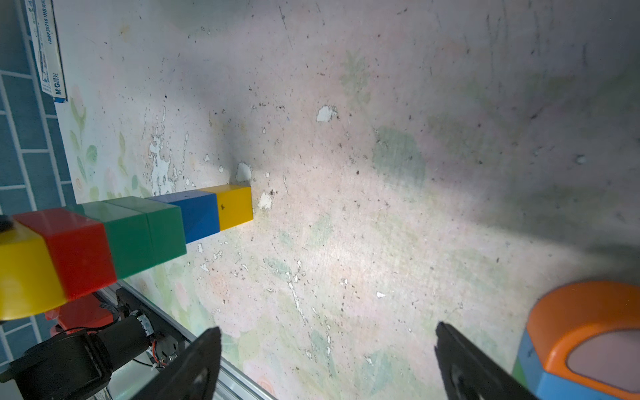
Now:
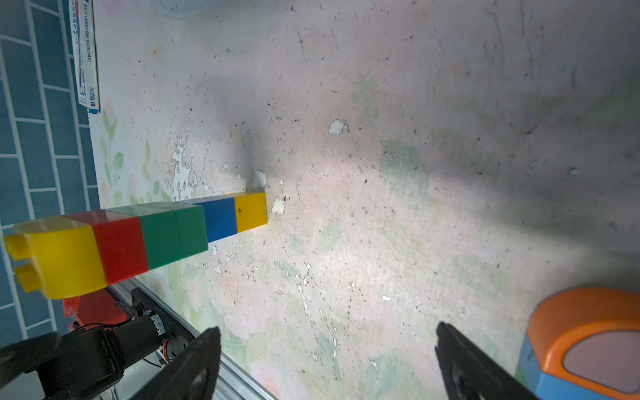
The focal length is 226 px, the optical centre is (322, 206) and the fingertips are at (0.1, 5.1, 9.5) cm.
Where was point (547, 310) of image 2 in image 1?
[549, 305]
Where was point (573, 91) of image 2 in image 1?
[584, 70]
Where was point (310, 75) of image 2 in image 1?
[294, 55]
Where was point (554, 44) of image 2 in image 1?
[564, 16]
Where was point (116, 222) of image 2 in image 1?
[75, 231]
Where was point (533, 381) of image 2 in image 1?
[534, 379]
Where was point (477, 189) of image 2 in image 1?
[477, 179]
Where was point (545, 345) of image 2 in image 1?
[548, 343]
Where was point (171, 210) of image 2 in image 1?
[142, 213]
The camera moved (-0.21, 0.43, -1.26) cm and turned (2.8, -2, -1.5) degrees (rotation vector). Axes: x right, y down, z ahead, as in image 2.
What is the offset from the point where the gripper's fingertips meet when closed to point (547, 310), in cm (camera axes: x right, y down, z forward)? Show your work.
Same point in image 1: (549, 305)
Lens distortion: small
With the camera's turn undone = (549, 305) rotated by (-2.8, 2, 1.5) degrees = (568, 329)
Parallax in x = 568 - 547 = 21 px
Pixels from centre = 568 - 322 = 246 px
Depth = (focal length * move right - pixels from centre * move ahead) / parallax = (226 * (-0.21) - 246 * (-1.26)) / 21 = (-47.46 - (-309.96)) / 21 = 262.5 / 21 = 12.5 cm
Right of the camera: about 12.5 cm
Down from the camera: about 5.4 cm
Offset = (right, down, depth) - fingertips = (12.5, 5.4, 12.5) - (0.1, 5.1, 9.5) = (12.4, 0.3, 3.0) cm
If I closed now, would that point be between the fingertips? no
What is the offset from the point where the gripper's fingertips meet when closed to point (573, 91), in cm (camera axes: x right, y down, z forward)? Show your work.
Same point in image 1: (584, 70)
Lens distortion: small
With the camera's turn undone = (584, 70) rotated by (-2.8, 2, 1.5) degrees = (599, 86)
Parallax in x = 599 - 573 = 26 px
Pixels from centre = 599 - 322 = 277 px
Depth = (focal length * move right - pixels from centre * move ahead) / parallax = (226 * (-0.21) - 277 * (-1.26)) / 26 = (-47.46 - (-349.02)) / 26 = 301.56 / 26 = 11.6 cm
Right of the camera: about 12.9 cm
Down from the camera: about -5.5 cm
Offset = (right, down, depth) - fingertips = (12.9, -5.5, 11.6) - (0.1, 5.1, 9.5) = (12.8, -10.6, 2.1) cm
If I closed now, would that point be between the fingertips? no
